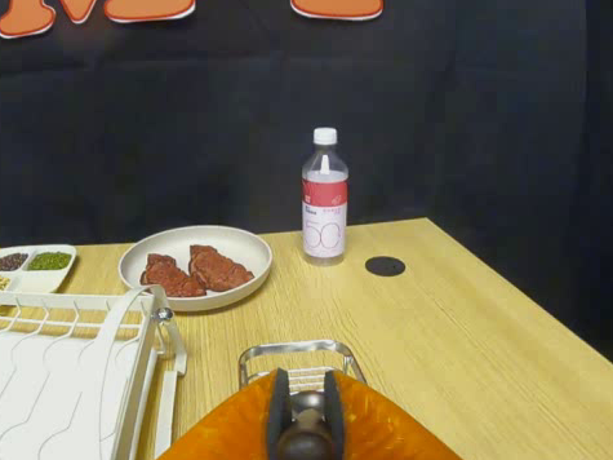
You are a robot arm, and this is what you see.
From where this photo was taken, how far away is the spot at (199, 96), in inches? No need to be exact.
24 inches

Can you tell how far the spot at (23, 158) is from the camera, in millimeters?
587 millimeters

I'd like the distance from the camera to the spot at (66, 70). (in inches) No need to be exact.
21 inches

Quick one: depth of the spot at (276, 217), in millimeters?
717 millimeters

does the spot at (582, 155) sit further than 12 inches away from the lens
Yes

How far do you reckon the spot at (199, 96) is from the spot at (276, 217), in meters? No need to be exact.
0.26 meters

